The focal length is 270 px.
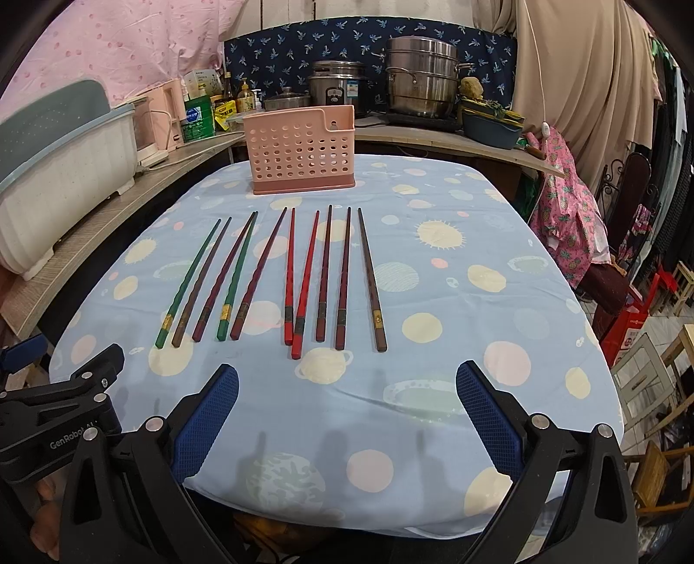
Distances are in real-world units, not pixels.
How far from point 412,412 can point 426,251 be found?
196 mm

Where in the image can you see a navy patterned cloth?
(369,48)

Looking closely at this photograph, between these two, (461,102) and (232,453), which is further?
(461,102)

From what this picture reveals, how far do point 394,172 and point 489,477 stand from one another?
1.753 feet

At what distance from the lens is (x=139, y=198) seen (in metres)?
0.353

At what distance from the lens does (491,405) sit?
0.078 metres

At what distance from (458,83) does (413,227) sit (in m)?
0.851

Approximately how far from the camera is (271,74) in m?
0.987

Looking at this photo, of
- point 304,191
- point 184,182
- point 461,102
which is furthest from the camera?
point 461,102

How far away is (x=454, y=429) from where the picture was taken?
0.526ft

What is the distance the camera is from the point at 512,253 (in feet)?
1.006

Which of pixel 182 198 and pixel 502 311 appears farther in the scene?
pixel 182 198

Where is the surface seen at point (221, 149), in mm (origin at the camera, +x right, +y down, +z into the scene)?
(-337, -377, 581)

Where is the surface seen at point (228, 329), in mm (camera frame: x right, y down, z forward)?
(-111, 35, 230)

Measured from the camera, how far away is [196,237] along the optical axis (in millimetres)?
347

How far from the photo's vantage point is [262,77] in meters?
0.997

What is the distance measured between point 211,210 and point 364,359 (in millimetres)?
380

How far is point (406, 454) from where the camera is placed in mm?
151

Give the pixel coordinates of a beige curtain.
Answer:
(577, 87)
